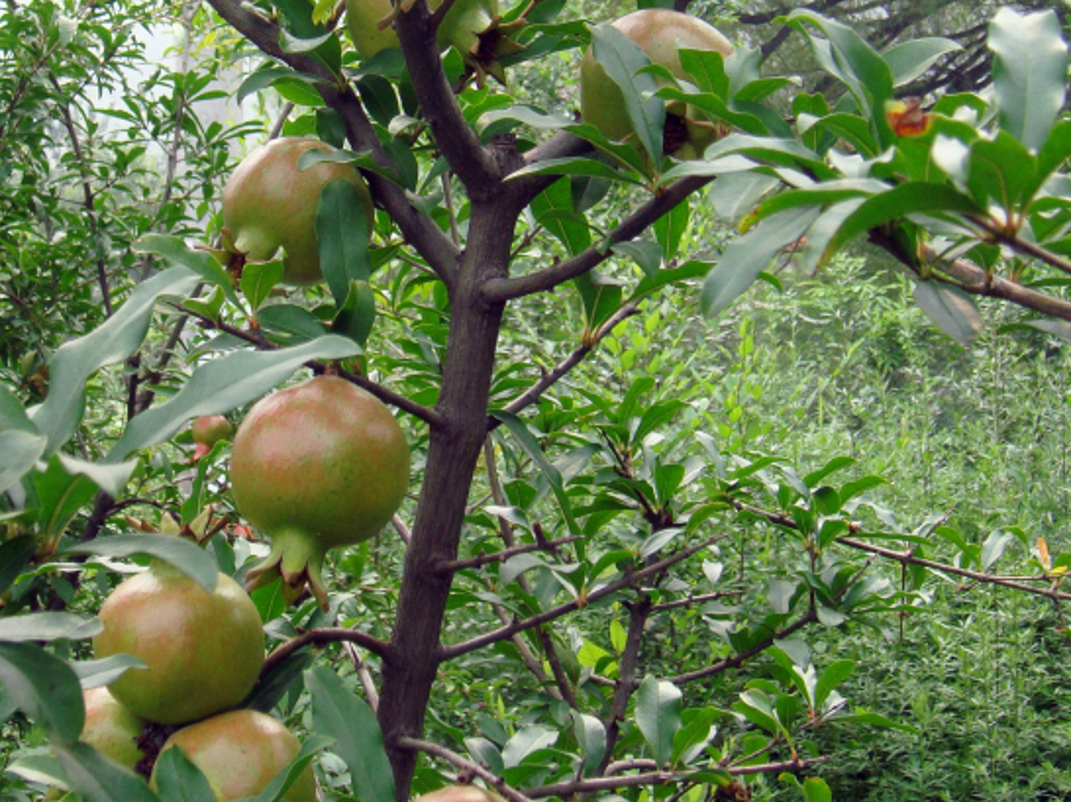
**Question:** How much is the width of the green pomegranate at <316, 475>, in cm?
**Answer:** 6.9 centimeters

